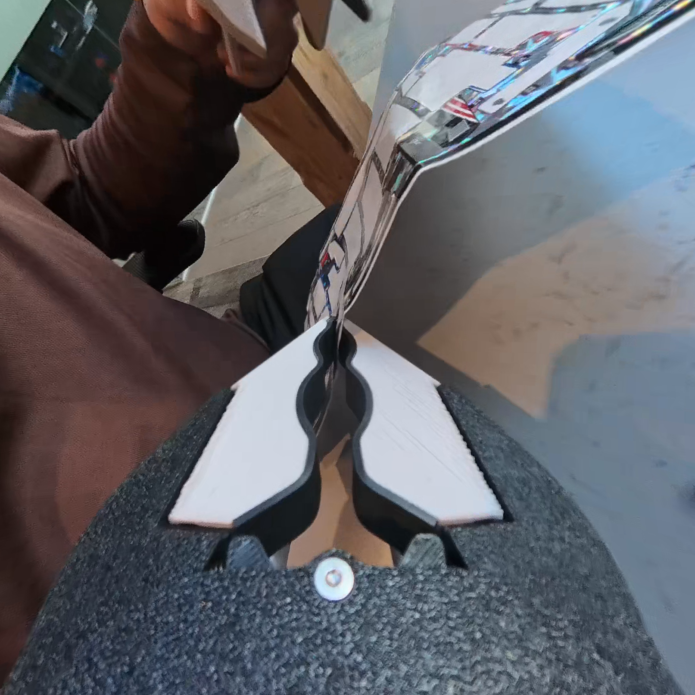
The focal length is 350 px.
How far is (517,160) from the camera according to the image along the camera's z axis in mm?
162

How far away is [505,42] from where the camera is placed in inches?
4.57

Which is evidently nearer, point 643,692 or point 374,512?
point 643,692

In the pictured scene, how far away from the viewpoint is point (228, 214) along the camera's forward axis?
1924 millimetres

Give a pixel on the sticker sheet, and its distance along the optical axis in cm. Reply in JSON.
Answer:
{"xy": [438, 131], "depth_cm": 10.5}

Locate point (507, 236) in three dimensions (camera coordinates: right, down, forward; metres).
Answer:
(0.068, -0.047, 0.152)

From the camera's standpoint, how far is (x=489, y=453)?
0.254ft

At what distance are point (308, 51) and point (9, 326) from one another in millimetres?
816

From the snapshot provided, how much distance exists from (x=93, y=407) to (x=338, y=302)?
192 millimetres

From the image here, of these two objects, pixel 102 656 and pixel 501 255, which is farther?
pixel 501 255

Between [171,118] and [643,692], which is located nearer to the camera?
[643,692]

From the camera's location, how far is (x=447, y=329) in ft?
0.50

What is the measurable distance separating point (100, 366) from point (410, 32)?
31.4 centimetres

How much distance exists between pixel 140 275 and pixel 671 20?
478mm

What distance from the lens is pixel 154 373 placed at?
25.6 cm

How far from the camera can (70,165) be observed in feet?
1.09

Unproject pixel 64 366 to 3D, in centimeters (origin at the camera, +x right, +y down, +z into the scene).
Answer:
(-18.5, 1.2, 22.1)

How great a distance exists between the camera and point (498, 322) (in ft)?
0.46
